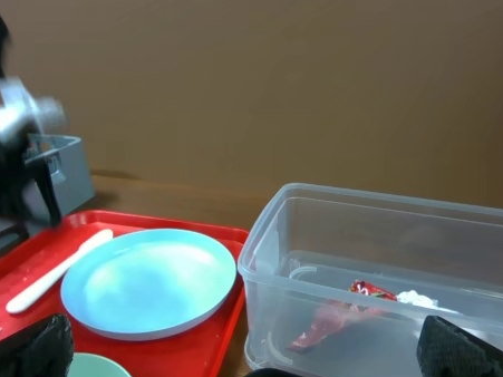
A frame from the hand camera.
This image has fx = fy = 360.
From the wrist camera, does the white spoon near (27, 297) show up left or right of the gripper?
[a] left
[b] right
a
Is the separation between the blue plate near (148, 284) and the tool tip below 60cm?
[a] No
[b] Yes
b
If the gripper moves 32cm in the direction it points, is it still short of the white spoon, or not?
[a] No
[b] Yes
a
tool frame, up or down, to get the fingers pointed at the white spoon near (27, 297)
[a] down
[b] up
a
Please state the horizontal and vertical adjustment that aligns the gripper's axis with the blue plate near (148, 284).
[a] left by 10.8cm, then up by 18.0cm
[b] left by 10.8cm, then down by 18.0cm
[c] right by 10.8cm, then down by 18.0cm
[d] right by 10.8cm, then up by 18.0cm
b
